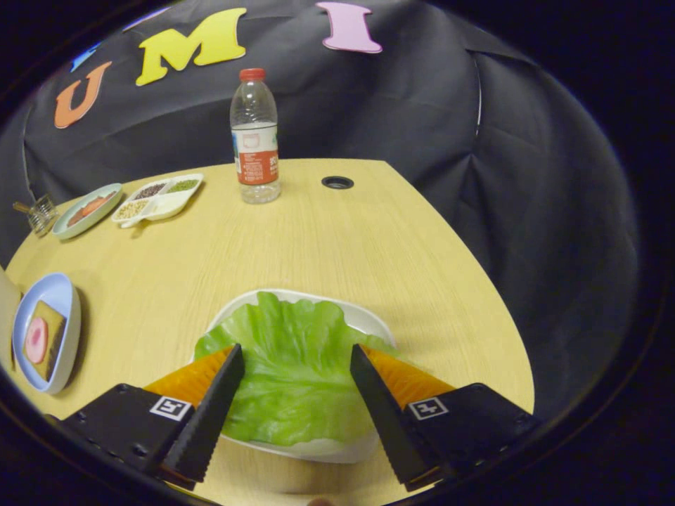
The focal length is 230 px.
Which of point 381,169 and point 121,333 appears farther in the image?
point 381,169

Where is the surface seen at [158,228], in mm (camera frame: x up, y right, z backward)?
(44, -261, -256)

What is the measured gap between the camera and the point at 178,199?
29.9 cm

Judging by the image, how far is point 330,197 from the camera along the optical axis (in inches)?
13.59

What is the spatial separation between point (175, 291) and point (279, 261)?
11.7 cm

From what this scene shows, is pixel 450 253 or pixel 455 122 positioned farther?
pixel 455 122

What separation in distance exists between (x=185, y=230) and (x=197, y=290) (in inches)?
5.00

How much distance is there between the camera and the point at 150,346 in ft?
0.425

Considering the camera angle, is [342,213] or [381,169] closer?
[342,213]

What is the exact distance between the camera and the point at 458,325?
0.181 metres

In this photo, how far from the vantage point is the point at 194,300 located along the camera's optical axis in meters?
0.179

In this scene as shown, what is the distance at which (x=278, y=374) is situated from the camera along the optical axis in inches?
5.01

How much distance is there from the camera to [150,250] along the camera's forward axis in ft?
0.725

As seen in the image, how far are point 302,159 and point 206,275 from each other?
40.1cm

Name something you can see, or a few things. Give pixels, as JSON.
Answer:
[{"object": "square brown bread", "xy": [54, 325]}, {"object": "pale blue plate", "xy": [60, 292]}]

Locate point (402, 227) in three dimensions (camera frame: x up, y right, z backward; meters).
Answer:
(0.039, 0.088, -0.296)

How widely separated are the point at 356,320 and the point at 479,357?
0.128 meters

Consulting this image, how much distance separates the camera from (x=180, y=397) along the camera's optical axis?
0.062 meters
